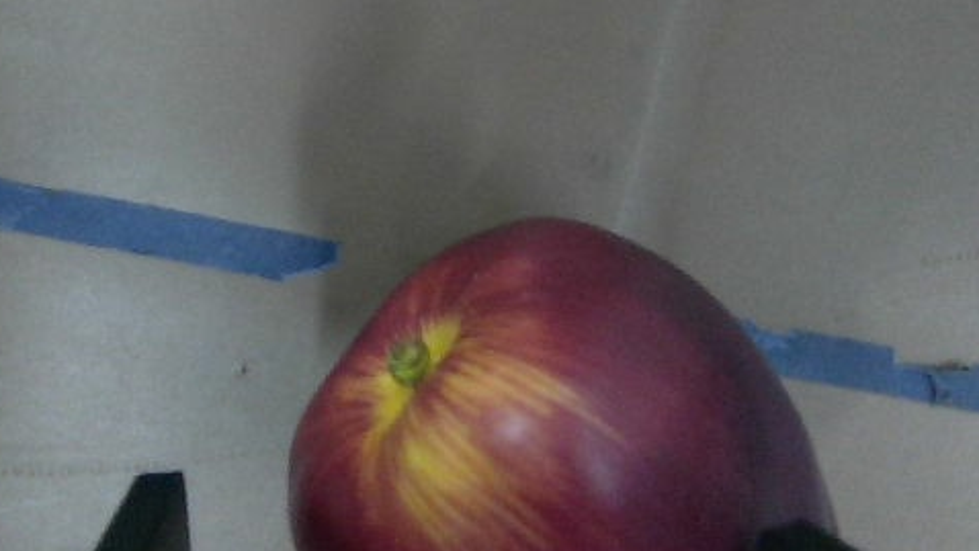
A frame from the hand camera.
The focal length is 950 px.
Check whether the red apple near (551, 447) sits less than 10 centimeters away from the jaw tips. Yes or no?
Yes
